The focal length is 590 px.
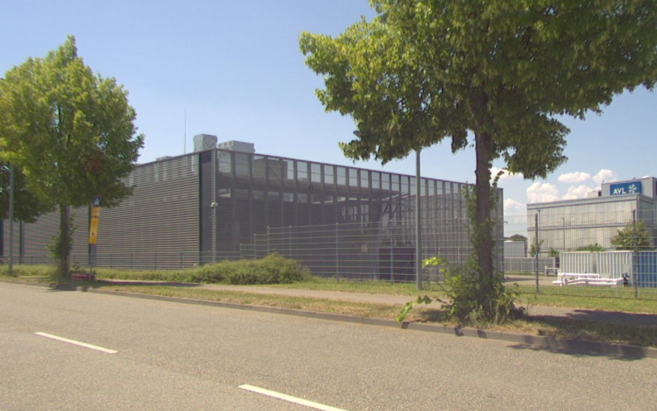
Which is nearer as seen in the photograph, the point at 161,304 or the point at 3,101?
the point at 161,304

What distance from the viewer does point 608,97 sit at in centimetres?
848

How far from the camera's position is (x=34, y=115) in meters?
20.6

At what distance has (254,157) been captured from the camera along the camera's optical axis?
3903 cm

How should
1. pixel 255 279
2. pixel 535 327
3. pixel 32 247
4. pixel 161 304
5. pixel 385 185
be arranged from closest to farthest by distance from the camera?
pixel 535 327
pixel 161 304
pixel 255 279
pixel 385 185
pixel 32 247

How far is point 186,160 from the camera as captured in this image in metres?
39.3

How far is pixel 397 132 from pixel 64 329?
6819 millimetres

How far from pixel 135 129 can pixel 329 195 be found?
21492mm

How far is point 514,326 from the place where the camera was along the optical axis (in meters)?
8.40

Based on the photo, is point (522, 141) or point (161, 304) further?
point (161, 304)

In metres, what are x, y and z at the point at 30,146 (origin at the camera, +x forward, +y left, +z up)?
(21.40, 10.04, 1.93)

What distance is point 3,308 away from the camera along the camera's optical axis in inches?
590

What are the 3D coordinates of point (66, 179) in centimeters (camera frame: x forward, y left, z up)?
(2192, 909, 85)

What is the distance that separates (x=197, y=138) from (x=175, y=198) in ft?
29.8

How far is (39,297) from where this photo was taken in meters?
18.4

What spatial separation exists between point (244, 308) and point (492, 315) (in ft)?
18.8

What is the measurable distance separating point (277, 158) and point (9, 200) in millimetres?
15859

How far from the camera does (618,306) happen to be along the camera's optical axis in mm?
11588

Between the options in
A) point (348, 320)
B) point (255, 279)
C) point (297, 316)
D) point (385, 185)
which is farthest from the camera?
point (385, 185)

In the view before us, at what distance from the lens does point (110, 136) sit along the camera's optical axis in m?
22.7

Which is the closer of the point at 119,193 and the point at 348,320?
the point at 348,320

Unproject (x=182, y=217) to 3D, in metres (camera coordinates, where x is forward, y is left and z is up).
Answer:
(39.37, 9.28, -0.77)

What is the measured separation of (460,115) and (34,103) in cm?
1631
